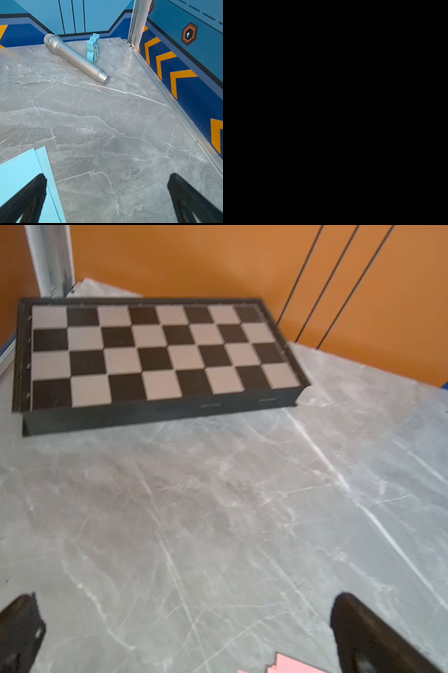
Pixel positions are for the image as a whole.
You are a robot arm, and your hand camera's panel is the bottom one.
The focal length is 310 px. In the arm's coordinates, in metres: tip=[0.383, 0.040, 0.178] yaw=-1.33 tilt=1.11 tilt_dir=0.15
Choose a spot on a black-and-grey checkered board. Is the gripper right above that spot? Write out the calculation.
Black-and-grey checkered board: at (152, 356)
Where the gripper would land: (147, 649)
Gap right in the image: about -0.016 m
Gap up in the image: about 0.248 m
Image right, in the arm's axes = (cos(yaw), sin(yaw)) = (cos(-1.33), sin(-1.33)) = (0.238, -0.971)
Image up, in the arm's axes = (-sin(yaw), cos(yaw)) = (0.971, 0.238)
Move = gap right * image right + gap up * image up = -0.016 * (0.238, -0.971) + 0.248 * (0.971, 0.238) = (0.237, 0.075) m
New position = tip + move = (0.383, 0.040) + (0.237, 0.075) = (0.620, 0.115) m
Distance to move = sqrt(0.237^2 + 0.075^2) = 0.249 m
Lined up (within 0.02 m)? 0.249 >= 0.02, so no
